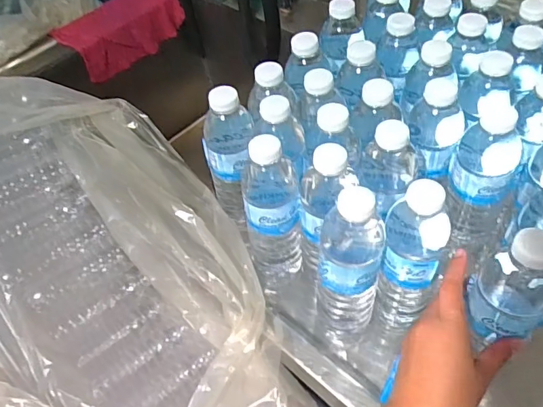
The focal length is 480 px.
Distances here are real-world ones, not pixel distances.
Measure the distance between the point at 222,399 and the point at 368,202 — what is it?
0.254 m

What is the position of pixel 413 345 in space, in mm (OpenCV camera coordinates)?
(119, 120, 402)

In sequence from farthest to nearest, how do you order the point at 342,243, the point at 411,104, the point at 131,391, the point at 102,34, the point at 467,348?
1. the point at 102,34
2. the point at 131,391
3. the point at 411,104
4. the point at 342,243
5. the point at 467,348

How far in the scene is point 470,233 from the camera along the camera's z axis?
1.806 ft

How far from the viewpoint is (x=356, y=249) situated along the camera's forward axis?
43.8 centimetres

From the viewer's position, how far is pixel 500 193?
501mm

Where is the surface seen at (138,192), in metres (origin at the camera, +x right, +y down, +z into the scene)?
(-0.170, -0.014, 0.607)

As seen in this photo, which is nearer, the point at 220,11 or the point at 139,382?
the point at 139,382

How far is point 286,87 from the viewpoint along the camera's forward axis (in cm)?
54.8

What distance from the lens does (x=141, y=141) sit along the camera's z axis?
680 mm

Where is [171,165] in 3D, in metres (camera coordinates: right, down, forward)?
(-0.139, -0.053, 0.663)

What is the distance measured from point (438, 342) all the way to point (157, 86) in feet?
3.139

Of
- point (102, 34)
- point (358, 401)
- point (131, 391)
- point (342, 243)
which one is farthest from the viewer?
point (102, 34)

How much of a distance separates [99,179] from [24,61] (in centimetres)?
50.9

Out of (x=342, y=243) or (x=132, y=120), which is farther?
(x=132, y=120)

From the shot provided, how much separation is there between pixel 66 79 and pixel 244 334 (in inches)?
31.00

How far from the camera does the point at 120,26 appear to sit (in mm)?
1052

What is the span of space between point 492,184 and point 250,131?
0.263 m

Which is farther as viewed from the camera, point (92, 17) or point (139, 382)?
point (92, 17)

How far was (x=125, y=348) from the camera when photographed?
30.60 inches

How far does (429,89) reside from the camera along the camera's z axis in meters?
0.480

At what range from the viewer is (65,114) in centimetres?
68.5

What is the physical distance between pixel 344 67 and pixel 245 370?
1.191ft
